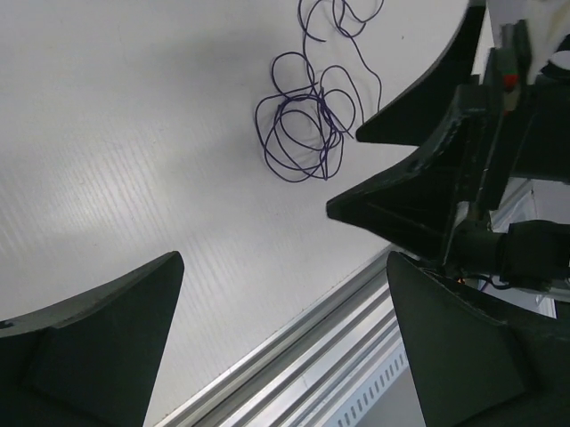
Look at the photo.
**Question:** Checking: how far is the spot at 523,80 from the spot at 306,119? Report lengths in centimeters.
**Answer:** ~22 cm

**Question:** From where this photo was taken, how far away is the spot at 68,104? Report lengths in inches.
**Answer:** ~9 in

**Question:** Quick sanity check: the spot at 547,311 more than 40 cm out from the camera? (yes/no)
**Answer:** yes

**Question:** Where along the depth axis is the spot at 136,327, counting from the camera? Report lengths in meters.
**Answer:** ~0.11 m

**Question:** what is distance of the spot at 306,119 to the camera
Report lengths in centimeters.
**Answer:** ~35 cm

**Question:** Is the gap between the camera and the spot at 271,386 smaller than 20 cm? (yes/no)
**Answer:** no

